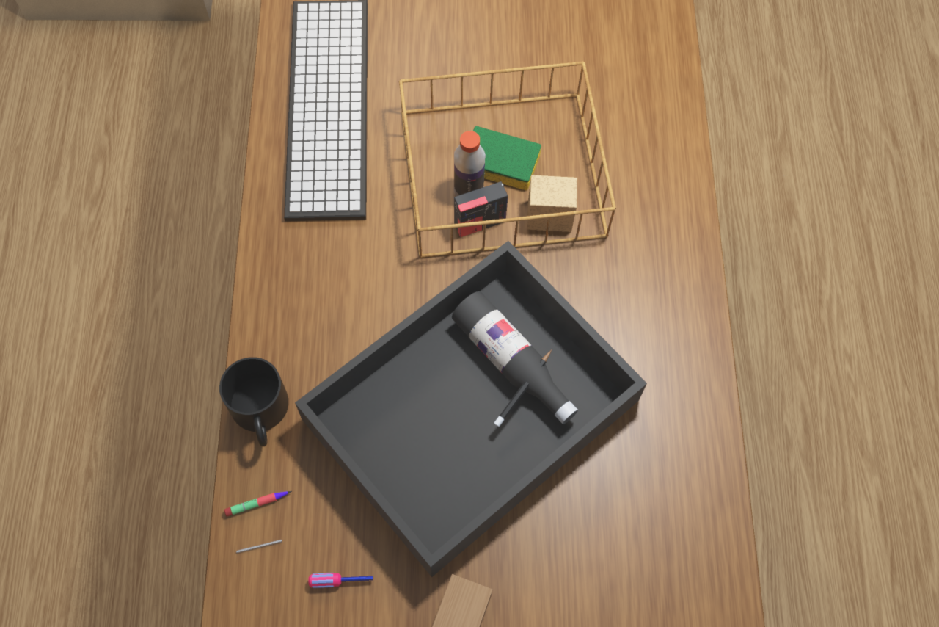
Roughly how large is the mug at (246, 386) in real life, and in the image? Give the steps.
Physical size ≈ 10.7 cm
Edge pixels: (227, 368), (281, 419)
Size in the image = √((281 - 227)² + (419 - 368)²) = 74 px
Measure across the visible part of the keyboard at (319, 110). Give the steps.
Physical size ≈ 12.9 cm
Edge pixels: (288, 110), (366, 110)
Size in the image = 366 - 288 = 78 px
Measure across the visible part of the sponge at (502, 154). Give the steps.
Physical size ≈ 8.1 cm
Edge pixels: (495, 181), (508, 135)
Size in the image = √((508 - 495)² + (181 - 135)²) = 48 px
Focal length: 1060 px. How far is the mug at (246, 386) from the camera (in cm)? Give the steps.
Distance = focal length × physical size / size in the image = 1060 × 10.7 / 74 = 153.3 cm
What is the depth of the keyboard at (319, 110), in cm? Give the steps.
Distance = focal length × physical size / size in the image = 1060 × 12.9 / 78 = 175.3 cm
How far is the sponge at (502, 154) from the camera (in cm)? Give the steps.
Distance = focal length × physical size / size in the image = 1060 × 8.1 / 48 = 178.9 cm
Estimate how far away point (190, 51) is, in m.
2.805
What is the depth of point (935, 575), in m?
2.269
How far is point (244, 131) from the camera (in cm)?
270.6
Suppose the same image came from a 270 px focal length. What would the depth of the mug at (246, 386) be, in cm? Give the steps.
Distance = focal length × physical size / size in the image = 270 × 10.7 / 74 = 39.0 cm
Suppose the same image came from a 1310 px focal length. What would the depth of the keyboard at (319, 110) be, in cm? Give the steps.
Distance = focal length × physical size / size in the image = 1310 × 12.9 / 78 = 216.7 cm
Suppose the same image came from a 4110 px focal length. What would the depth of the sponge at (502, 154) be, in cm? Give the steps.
Distance = focal length × physical size / size in the image = 4110 × 8.1 / 48 = 693.6 cm
